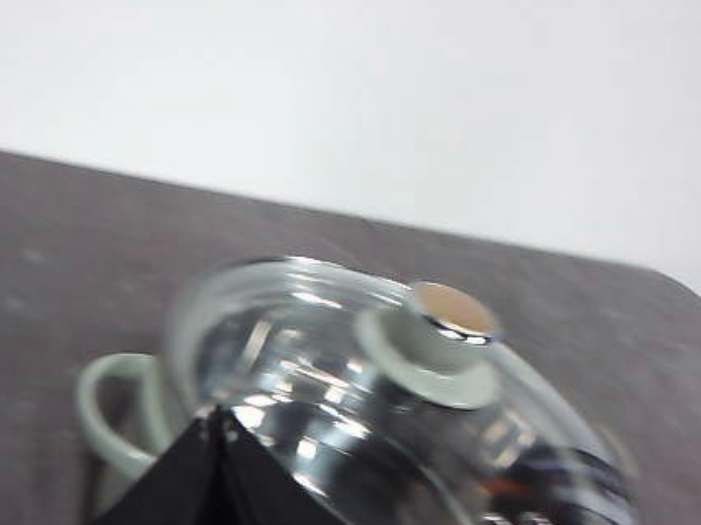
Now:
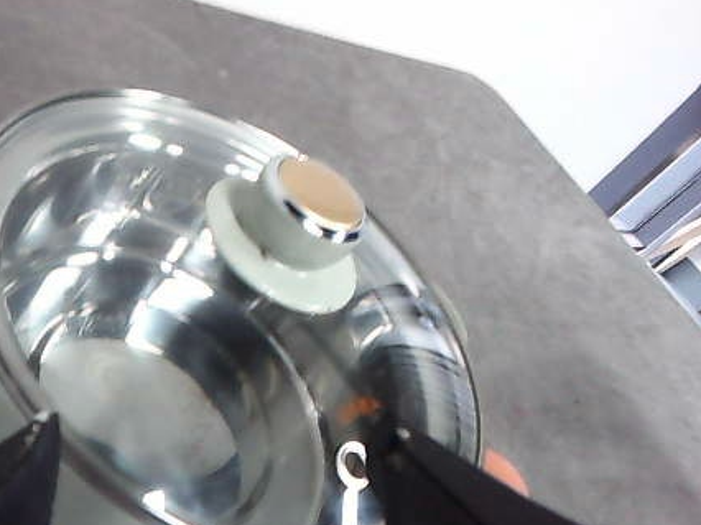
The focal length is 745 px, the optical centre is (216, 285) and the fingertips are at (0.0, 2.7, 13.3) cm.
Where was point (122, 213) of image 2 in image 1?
[292, 364]
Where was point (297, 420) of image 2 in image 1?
out of view
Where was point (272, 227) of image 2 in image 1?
[415, 336]
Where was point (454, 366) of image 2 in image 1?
[617, 488]
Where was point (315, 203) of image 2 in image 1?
[452, 316]
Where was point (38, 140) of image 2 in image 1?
[224, 295]
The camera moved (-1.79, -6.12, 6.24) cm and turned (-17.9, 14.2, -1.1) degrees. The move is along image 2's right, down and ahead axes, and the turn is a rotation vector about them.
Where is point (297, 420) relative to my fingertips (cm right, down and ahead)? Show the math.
Match in image 1: out of view, so can't triangulate
Depth: about 39.4 cm
Right of the camera = (x - centre x) * depth / focal length = (297 - 216) * 39.4 / 745 = 4.3 cm
Down from the camera = (y - centre y) * depth / focal length = (420 - 285) * 39.4 / 745 = 7.1 cm
Offset = (right, down, depth) - fingertips = (4.3, 7.1, 39.4) - (0.0, 2.7, 13.3) = (4.3, 4.4, 26.1) cm
Would the fingertips close on that exact spot? no
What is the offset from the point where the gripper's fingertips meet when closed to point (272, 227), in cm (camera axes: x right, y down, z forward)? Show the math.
Match in image 1: (415, 336)
Lens distortion: small
With the camera's turn undone = (415, 336) rotated by (17.9, -14.2, 1.1) degrees = (228, 103)
Shift in y = 103 - 227 = -124 px
Pixels from centre = 103 - 285 = -182 px
Depth = (focal length * move down - pixels from centre * move ahead) / shift = (745 * (-6.12) - (-182) * 6.24) / (-124) = (-4559.4 - (-1135.68)) / (-124) = -3423.72 / (-124) = 27.6 cm
Right of the camera = (x - centre x) * depth / focal length = (272 - 216) * 27.6 / 745 = 2.1 cm
Down from the camera = (y - centre y) * depth / focal length = (227 - 285) * 27.6 / 745 = -2.1 cm
Offset = (right, down, depth) - fingertips = (2.1, -2.1, 27.6) - (0.0, 2.7, 13.3) = (2.1, -4.8, 14.3) cm
Would the fingertips close on that exact spot? no
